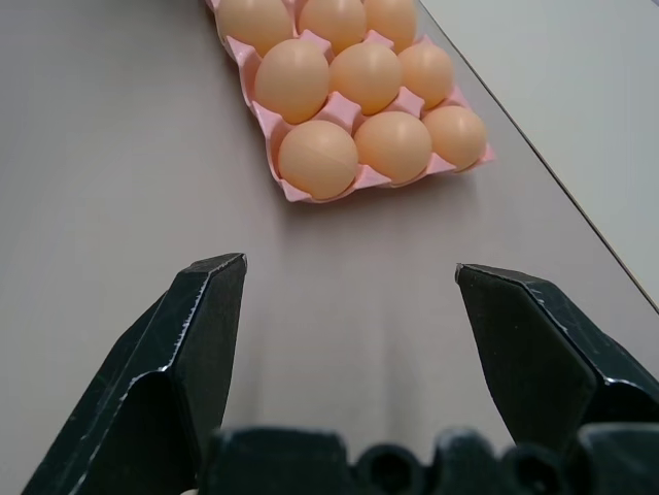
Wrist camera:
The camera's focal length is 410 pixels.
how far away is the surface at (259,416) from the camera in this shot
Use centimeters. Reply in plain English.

Relative to the camera, the surface at (259,416) sits at a depth of 16.8 cm.

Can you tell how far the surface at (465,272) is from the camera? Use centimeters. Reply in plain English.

From the viewpoint of this photo, the surface at (465,272) is 10.1 cm away.

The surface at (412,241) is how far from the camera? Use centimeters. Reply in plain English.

The surface at (412,241) lies at roughly 23.0 cm from the camera.

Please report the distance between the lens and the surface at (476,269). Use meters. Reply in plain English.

The camera sees the surface at (476,269) at a depth of 0.096 m.

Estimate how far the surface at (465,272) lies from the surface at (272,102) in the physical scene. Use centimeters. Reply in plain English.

In the real scene, the surface at (272,102) and the surface at (465,272) are separated by 15.5 cm, point to point.

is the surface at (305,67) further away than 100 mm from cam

Yes

